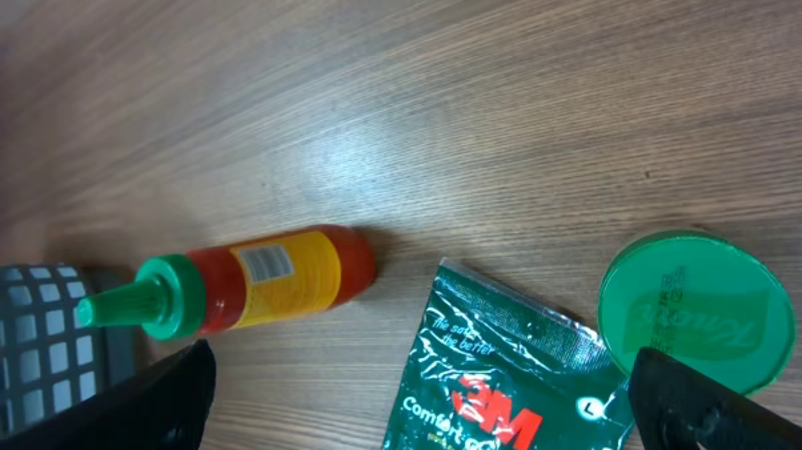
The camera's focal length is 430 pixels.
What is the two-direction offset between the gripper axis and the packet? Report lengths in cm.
Correction is 5.6 cm to the right and 13.8 cm down.

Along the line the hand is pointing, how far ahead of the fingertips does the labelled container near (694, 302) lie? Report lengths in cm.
6.4 cm along the approach axis.

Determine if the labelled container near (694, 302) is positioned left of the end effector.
no

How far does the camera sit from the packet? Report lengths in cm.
Its depth is about 26.6 cm.

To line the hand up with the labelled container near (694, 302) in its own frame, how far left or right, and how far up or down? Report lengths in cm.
The alignment correction needed for the labelled container near (694, 302) in the gripper frame is 10.5 cm to the right and 3.0 cm down.

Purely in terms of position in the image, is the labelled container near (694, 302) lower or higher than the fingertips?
The labelled container near (694, 302) is higher in the image.

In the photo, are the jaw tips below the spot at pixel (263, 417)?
No.

